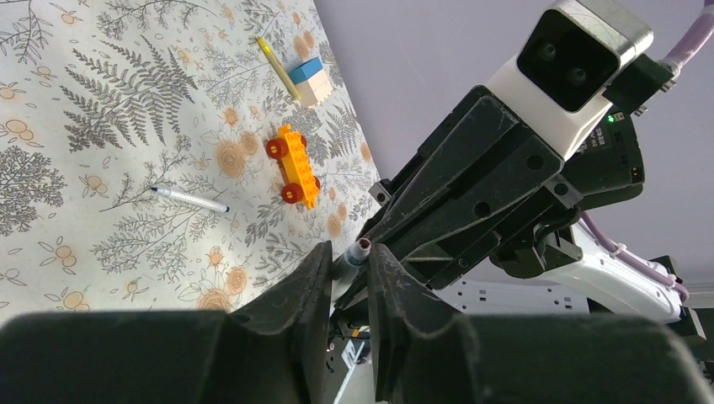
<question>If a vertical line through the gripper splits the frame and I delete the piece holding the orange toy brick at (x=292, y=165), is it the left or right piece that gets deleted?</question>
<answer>left</answer>
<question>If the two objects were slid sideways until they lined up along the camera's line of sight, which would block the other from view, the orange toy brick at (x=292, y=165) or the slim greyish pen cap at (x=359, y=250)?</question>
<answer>the slim greyish pen cap</answer>
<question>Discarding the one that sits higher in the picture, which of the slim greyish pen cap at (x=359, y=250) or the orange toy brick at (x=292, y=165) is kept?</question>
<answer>the slim greyish pen cap</answer>
